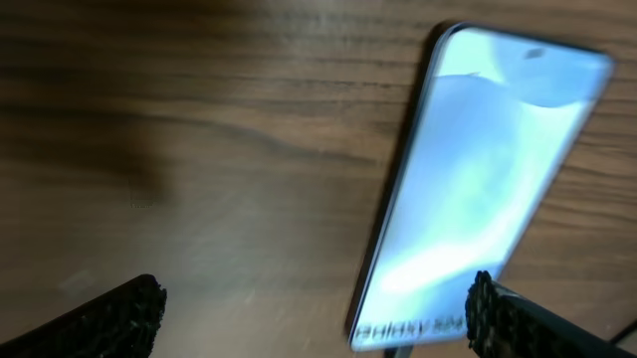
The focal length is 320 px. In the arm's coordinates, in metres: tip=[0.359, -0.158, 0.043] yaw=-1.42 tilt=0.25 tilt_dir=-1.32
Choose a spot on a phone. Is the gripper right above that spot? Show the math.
Phone: at (512, 89)
Where the gripper would land: (292, 222)
Offset right in the picture ≈ 0.081 m
Offset up in the picture ≈ 0.051 m
Picture right, in the arm's axes = (cos(yaw), sin(yaw)) = (cos(-1.42), sin(-1.42)) = (0.150, -0.989)
Picture up, in the arm's axes = (-sin(yaw), cos(yaw)) = (0.989, 0.150)
Move = offset right × picture right + offset up × picture up = 0.081 × (0.150, -0.989) + 0.051 × (0.989, 0.150) = (0.063, -0.072) m
Target = tip + move = (0.359, -0.158) + (0.063, -0.072) = (0.422, -0.230) m
Distance to move = √(0.063² + (-0.072)²) = 0.096 m
Lined up (within 0.02 m)? 0.096 ≥ 0.02, so no
